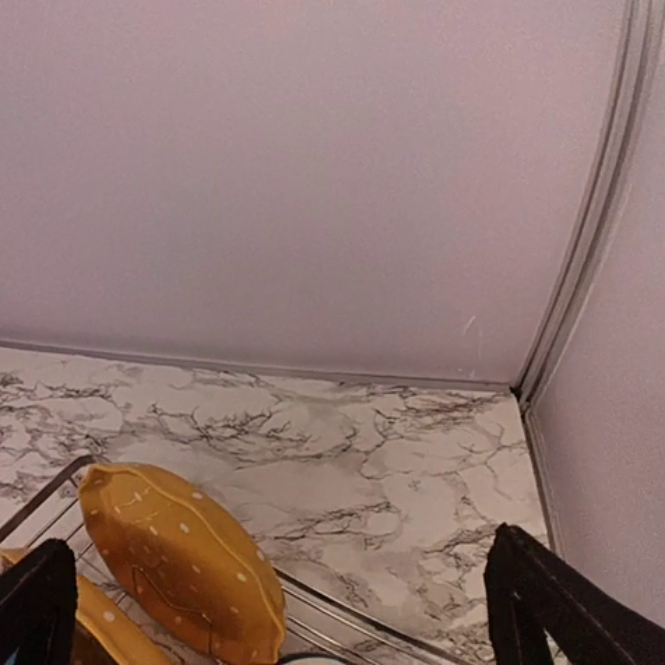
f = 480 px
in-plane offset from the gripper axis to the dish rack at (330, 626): Right: 0.051 metres and down: 0.315 metres.
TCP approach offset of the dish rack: 0.154 metres.
